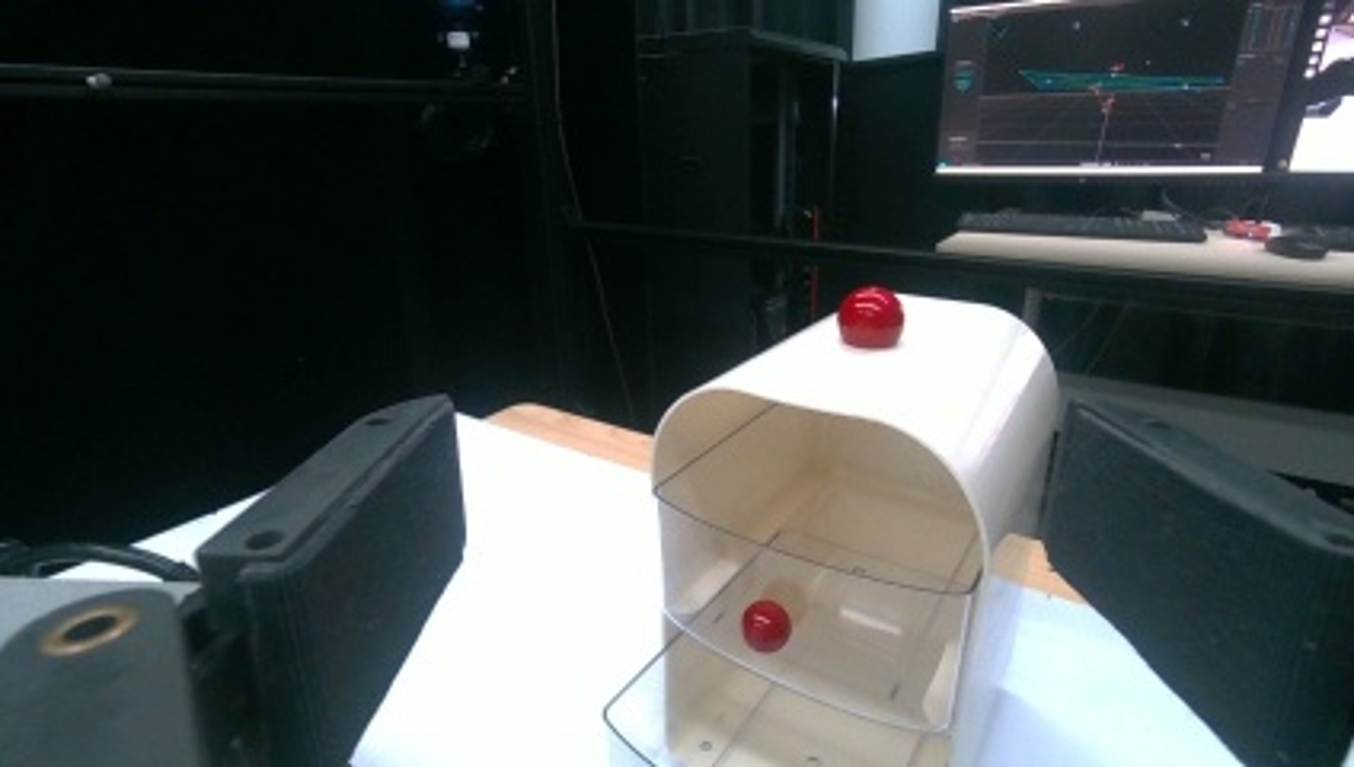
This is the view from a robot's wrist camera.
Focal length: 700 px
Q: the red knob @ (870,314) or the monitor @ (1100,84) nearer to camera
Answer in a sentence.
A: It looks like the red knob is nearer.
Q: For a two-finger grasp, how wide is the red knob @ (870,314), in centimeters? Tell me briefly.
A: Approximately 2.5 cm.
